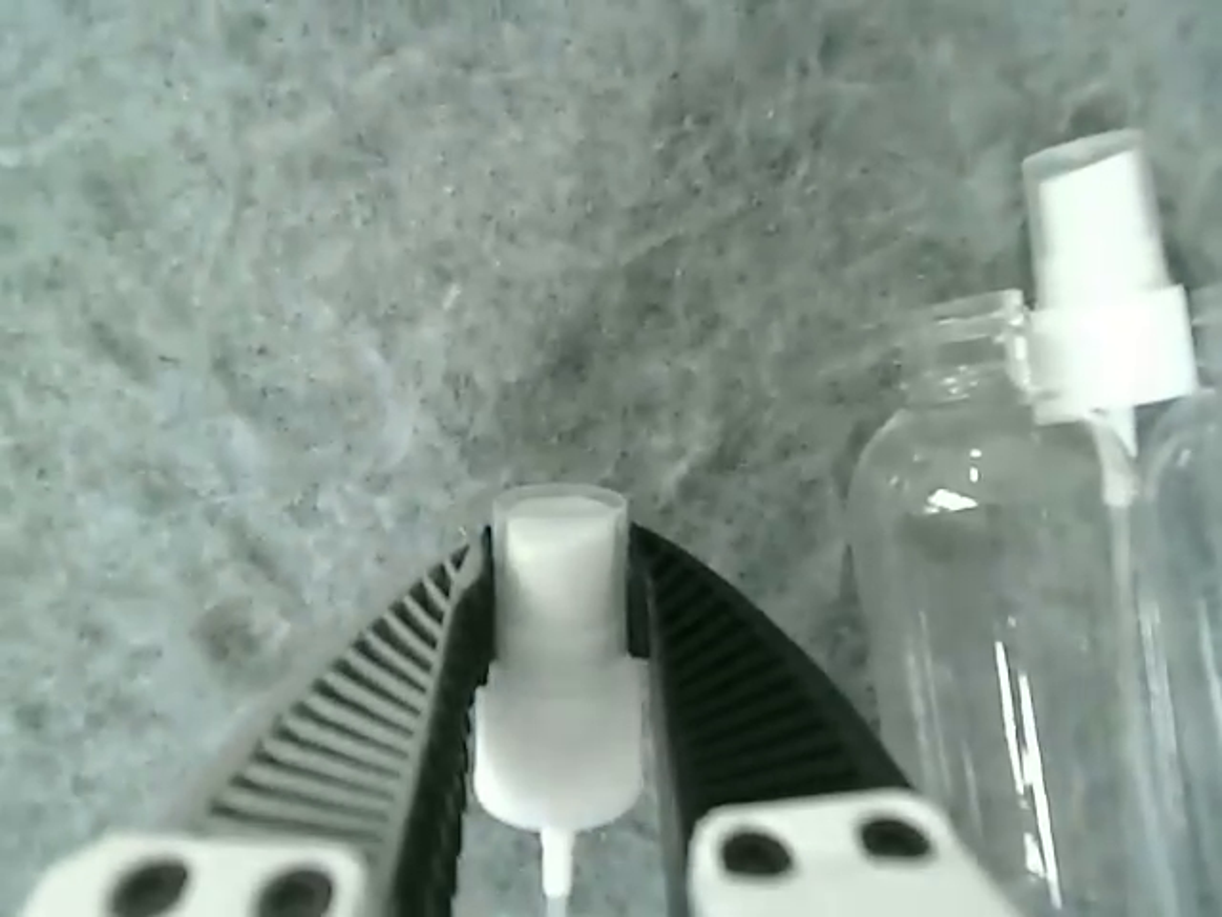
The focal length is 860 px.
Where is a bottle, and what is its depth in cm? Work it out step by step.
Location: (995, 572)
Opposite edges: (868, 627), (1132, 599)
Size in the image = sqrt((1132 - 868)**2 + (627 - 599)**2) = 265 px
Physical size ~ 4.6 cm
Depth = focal length * physical size / size in the image = 860 * 4.6 / 265 = 14.9 cm
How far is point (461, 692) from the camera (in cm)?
10.7
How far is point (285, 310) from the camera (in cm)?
15.0
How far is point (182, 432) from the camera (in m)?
0.152
